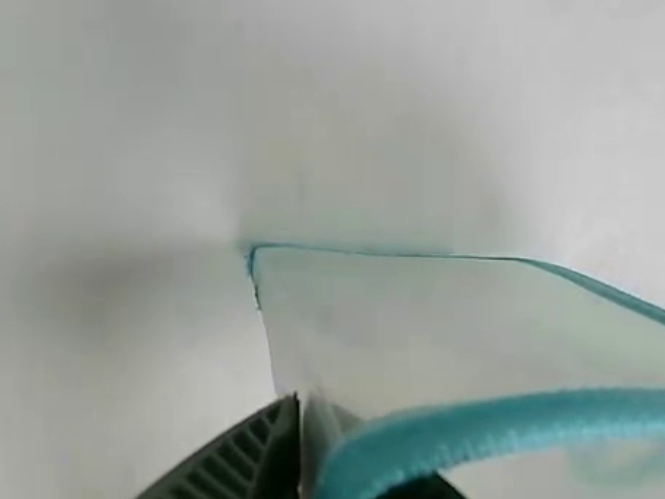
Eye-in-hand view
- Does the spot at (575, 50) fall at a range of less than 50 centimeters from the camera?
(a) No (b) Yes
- b
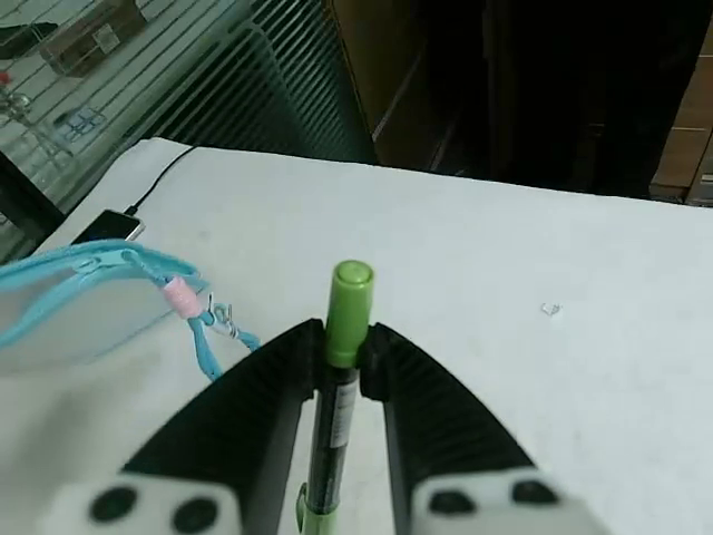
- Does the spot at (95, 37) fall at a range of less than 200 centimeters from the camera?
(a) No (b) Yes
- b
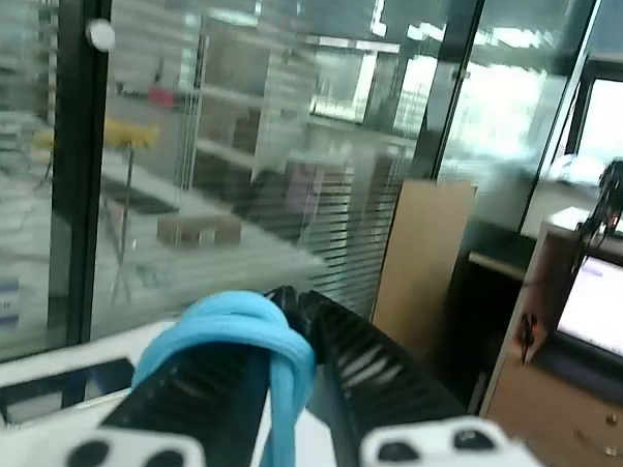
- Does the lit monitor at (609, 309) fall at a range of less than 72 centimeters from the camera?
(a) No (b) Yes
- a
